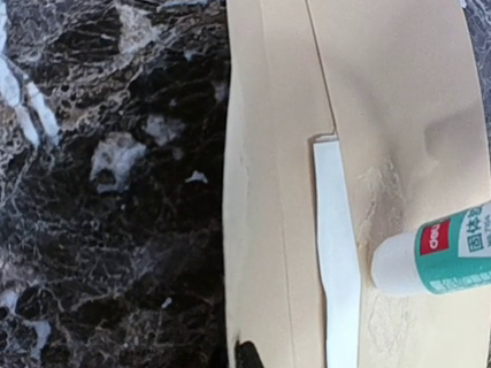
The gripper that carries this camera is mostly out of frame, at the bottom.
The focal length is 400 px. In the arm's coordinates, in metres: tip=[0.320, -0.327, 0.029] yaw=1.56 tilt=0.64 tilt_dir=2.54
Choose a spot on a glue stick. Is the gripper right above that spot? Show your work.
Glue stick: pixel (457, 253)
Where the gripper would land: (216, 340)
Error right in the image ~ 0.055 m
Error up in the image ~ 0.025 m
Image right, in the arm's axes = (cos(yaw), sin(yaw)) = (cos(1.56), sin(1.56)) = (0.011, 1.000)
Image up, in the arm's axes = (-sin(yaw), cos(yaw)) = (-1.000, 0.011)
Move = error right * image right + error up * image up = 0.055 * (0.011, 1.000) + 0.025 * (-1.000, 0.011) = (-0.024, 0.055) m
Target = tip + move = (0.320, -0.327) + (-0.024, 0.055) = (0.296, -0.272) m
Length of the move = sqrt((-0.024)**2 + 0.055**2) = 0.060 m
Lined up (within 0.02 m)? 0.060 >= 0.02, so no
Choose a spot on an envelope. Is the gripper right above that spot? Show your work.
Envelope: pixel (357, 54)
Where the gripper would land: (216, 340)
Error right in the image ~ 0.051 m
Error up in the image ~ 0.089 m
Image right, in the arm's axes = (cos(yaw), sin(yaw)) = (cos(1.56), sin(1.56)) = (0.011, 1.000)
Image up, in the arm's axes = (-sin(yaw), cos(yaw)) = (-1.000, 0.011)
Move = error right * image right + error up * image up = 0.051 * (0.011, 1.000) + 0.089 * (-1.000, 0.011) = (-0.088, 0.052) m
Target = tip + move = (0.320, -0.327) + (-0.088, 0.052) = (0.232, -0.275) m
Length of the move = sqrt((-0.088)**2 + 0.052**2) = 0.102 m
Lined up (within 0.02 m)? 0.102 >= 0.02, so no
